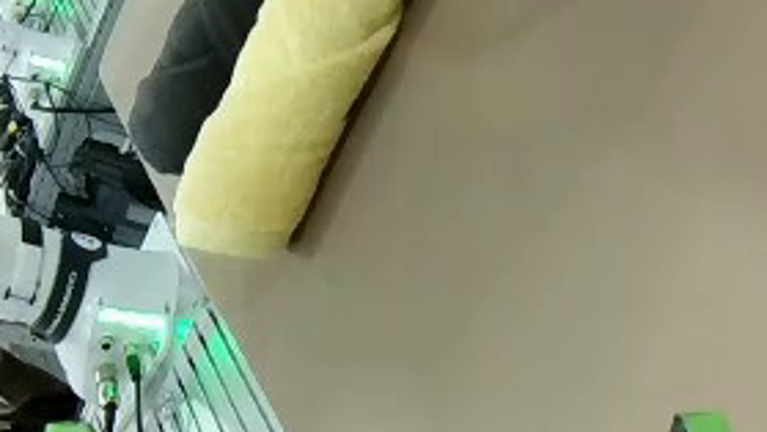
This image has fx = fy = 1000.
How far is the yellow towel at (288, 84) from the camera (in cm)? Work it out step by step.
Physical size ≈ 7.2 cm
Edges: (237, 62), (348, 111)
Apparent size = sqrt((348 - 237)^2 + (111 - 62)^2) = 121 px
Depth = focal length * physical size / apparent size = 1000 * 7.2 / 121 = 59.5 cm
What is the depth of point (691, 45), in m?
0.387
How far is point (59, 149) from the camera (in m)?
2.119
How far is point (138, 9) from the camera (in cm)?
110.8
